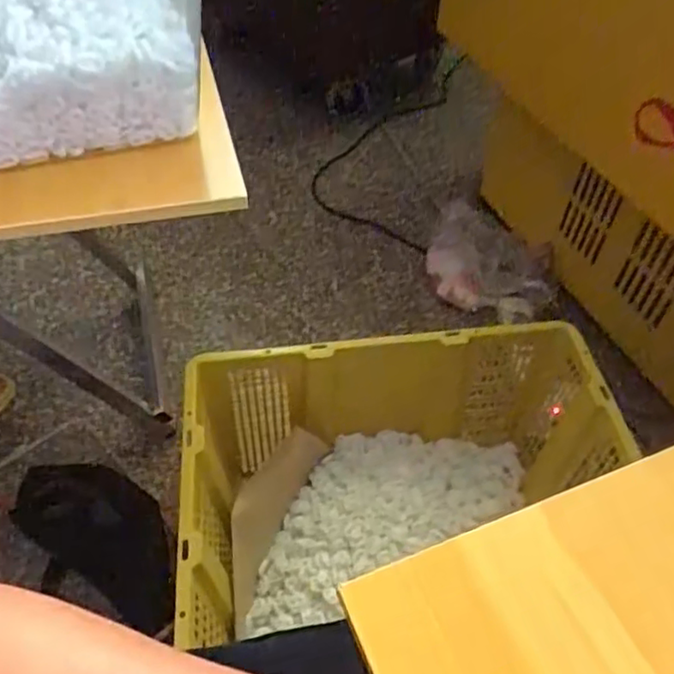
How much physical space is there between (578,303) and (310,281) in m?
0.44

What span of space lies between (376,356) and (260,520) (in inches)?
9.38

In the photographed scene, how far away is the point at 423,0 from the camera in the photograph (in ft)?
3.79

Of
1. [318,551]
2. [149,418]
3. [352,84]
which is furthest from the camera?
[352,84]

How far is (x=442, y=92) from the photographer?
1382 mm

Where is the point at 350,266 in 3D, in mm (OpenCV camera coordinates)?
(24, -127, 1167)

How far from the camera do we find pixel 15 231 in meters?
0.47

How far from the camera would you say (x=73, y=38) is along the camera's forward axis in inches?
18.08

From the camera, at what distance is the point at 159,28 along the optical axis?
511 mm

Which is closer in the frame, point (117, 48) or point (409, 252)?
point (117, 48)

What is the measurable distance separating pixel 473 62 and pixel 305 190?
0.44m

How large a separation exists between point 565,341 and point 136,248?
2.522ft

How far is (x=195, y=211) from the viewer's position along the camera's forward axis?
0.49 metres

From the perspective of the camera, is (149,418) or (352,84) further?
(352,84)

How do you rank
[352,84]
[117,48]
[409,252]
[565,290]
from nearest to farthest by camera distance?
[117,48] → [565,290] → [409,252] → [352,84]

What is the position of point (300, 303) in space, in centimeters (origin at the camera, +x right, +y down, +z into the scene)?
(-6.3, -5.8, 111.3)

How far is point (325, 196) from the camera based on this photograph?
1.35 meters

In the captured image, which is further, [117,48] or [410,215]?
[410,215]

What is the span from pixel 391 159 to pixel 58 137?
950 millimetres

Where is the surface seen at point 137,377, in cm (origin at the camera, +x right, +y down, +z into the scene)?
(-31.4, 6.4, 101.6)

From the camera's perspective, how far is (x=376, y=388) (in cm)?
81.6

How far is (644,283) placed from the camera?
0.98 meters

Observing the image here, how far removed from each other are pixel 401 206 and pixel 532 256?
0.29m
